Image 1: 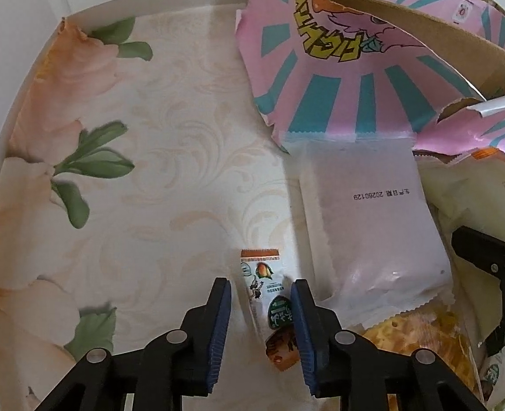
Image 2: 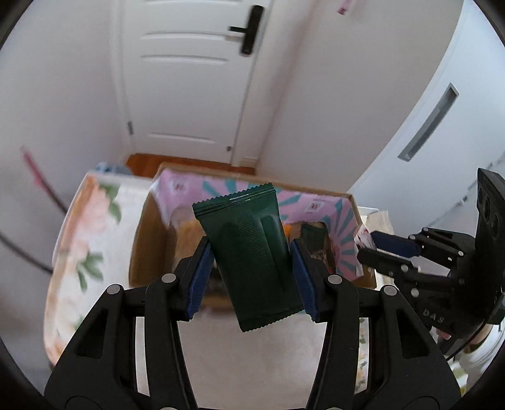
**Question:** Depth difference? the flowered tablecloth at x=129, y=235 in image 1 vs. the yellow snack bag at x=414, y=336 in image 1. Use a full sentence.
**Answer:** The flowered tablecloth at x=129, y=235 in image 1 is farther from the camera than the yellow snack bag at x=414, y=336 in image 1 by 3.5 cm.

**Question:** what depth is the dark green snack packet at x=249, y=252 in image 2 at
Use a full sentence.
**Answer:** Relative to the camera, the dark green snack packet at x=249, y=252 in image 2 sits at a depth of 11.1 cm.

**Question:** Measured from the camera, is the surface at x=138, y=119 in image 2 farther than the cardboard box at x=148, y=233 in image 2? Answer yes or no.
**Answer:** Yes

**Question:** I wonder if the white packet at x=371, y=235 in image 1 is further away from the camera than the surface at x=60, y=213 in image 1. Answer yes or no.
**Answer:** No

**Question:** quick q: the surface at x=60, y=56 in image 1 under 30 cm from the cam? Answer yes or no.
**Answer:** Yes

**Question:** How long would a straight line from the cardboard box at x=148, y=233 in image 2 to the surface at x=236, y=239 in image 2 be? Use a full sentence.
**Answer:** distance from the cardboard box at x=148, y=233 in image 2 to the surface at x=236, y=239 in image 2 is roughly 17.4 cm

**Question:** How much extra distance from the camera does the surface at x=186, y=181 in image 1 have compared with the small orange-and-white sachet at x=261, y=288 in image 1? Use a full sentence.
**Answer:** Behind the small orange-and-white sachet at x=261, y=288 in image 1, at a greater camera distance, sits the surface at x=186, y=181 in image 1, by 2.8 cm.

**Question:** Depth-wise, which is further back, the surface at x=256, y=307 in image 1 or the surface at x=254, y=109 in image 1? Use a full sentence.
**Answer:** Seen from the camera, of the surface at x=256, y=307 in image 1 and the surface at x=254, y=109 in image 1 the further one is the surface at x=254, y=109 in image 1.

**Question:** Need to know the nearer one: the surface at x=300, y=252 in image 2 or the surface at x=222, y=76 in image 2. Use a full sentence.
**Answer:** Depth-wise, of the surface at x=300, y=252 in image 2 and the surface at x=222, y=76 in image 2, the nearer is the surface at x=300, y=252 in image 2.

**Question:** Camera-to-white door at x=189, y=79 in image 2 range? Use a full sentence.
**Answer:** The z-distance from the camera to the white door at x=189, y=79 in image 2 is 86.5 cm.

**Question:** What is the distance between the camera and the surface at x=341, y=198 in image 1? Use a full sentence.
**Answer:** The distance from the camera to the surface at x=341, y=198 in image 1 is 11.3 cm.

